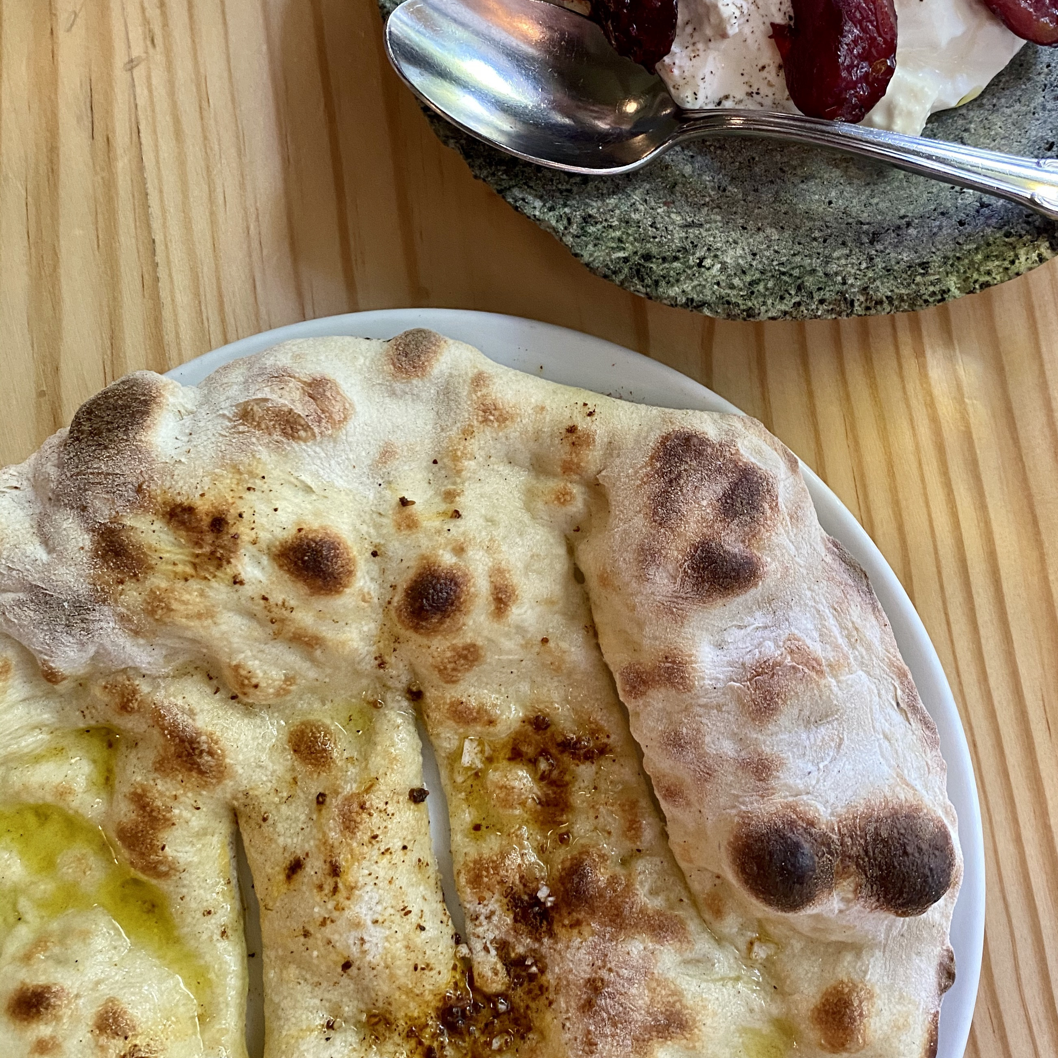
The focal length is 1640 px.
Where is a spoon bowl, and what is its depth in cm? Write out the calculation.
Location: (530, 81)
Edges: (389, 18), (671, 140)
Size in pixels = sqrt((671 - 389)**2 + (140 - 18)**2) = 307 px
Actual size ~ 6.8 cm
Distance from the camera = focal length * actual size / size in pixels = 1640 * 6.8 / 307 = 36.3 cm
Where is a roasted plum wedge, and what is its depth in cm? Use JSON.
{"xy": [836, 4], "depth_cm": 34.1}
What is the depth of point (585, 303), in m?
0.39
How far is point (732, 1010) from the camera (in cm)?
31.7
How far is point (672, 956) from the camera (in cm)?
31.6
